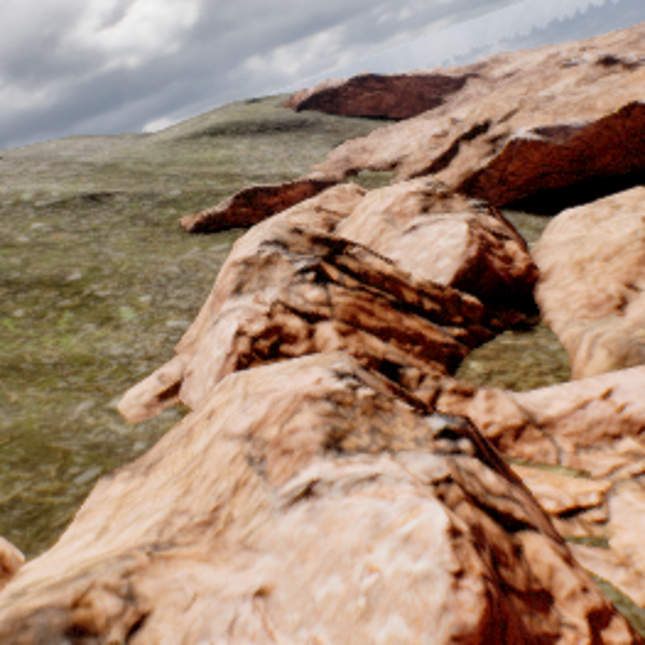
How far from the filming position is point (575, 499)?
97.7 feet

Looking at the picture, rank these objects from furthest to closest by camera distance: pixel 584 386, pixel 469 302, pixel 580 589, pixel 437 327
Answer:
pixel 469 302
pixel 437 327
pixel 584 386
pixel 580 589

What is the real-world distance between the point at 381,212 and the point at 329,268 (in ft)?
52.9

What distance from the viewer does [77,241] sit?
204 feet

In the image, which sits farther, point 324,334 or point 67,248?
point 67,248

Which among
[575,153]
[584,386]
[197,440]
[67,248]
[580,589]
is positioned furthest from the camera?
[575,153]

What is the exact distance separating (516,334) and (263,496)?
23689 mm

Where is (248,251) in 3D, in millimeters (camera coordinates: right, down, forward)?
(-4089, -4011, 42478)

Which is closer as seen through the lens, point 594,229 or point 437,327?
point 437,327

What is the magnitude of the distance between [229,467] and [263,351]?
1003cm

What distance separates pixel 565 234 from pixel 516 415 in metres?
22.6

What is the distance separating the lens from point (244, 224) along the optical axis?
66673 millimetres

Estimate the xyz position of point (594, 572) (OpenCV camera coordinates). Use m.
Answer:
(8.20, 7.35, 27.00)

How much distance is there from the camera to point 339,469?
2267 cm

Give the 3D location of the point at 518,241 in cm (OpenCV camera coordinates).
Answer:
(1225, -544, 5104)

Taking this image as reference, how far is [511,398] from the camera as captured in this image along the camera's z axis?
35240mm

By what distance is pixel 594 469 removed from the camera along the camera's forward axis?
1263 inches

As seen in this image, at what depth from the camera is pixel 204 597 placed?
71.0ft

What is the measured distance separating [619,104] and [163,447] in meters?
54.2

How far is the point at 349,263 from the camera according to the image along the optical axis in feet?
133

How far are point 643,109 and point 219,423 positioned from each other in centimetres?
5461

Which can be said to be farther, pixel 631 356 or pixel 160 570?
pixel 631 356

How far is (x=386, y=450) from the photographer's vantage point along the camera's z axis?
940 inches
